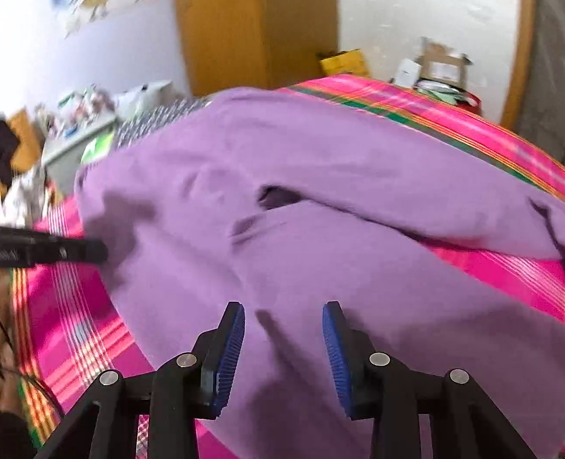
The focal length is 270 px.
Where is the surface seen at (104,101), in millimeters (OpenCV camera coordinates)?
(-1000, -731, 1137)

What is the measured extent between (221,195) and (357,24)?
4.835 ft

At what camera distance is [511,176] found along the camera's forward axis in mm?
223

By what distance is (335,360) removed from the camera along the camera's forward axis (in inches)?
3.37

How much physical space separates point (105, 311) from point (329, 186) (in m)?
0.19

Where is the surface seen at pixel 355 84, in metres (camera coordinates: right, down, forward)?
(0.147, -0.295, 0.474)

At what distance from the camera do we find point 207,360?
75 millimetres

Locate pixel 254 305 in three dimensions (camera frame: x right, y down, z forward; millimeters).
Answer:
(-17, 45, 154)

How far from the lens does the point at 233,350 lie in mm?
93

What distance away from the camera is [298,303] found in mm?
149

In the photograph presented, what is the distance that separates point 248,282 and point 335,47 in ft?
5.15

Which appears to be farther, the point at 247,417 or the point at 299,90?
the point at 299,90

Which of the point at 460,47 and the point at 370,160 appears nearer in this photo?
the point at 370,160

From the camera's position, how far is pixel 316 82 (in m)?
0.49

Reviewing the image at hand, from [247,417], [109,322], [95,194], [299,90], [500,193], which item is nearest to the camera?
[247,417]

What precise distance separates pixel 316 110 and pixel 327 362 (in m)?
0.32

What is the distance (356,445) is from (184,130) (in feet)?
1.27

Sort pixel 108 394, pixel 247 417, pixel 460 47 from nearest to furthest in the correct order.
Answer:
pixel 108 394 → pixel 247 417 → pixel 460 47

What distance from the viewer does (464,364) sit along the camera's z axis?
0.11 meters

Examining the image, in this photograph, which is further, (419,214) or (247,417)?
(419,214)

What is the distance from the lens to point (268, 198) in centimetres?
19.6

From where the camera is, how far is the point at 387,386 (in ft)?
0.20

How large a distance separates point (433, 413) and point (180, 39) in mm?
1996
